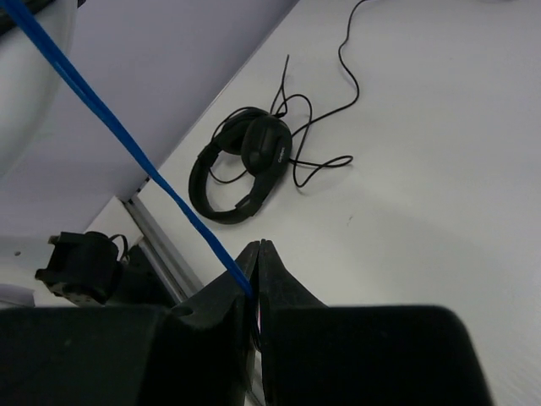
How much farther into the scene does the surface at <413, 200> lie than the surface at <337, 353> (inches)? -> 12.9
Distance to the surface at <282, 133> exceeds distance to the surface at <275, 303> by how much (inches)? -> 14.7
Which one is more in the foreground, the surface at <374, 206> or the surface at <389, 62>? -> surface at <374, 206>
Depth of the surface at <95, 28> from the viewer (inches)? -> 22.9
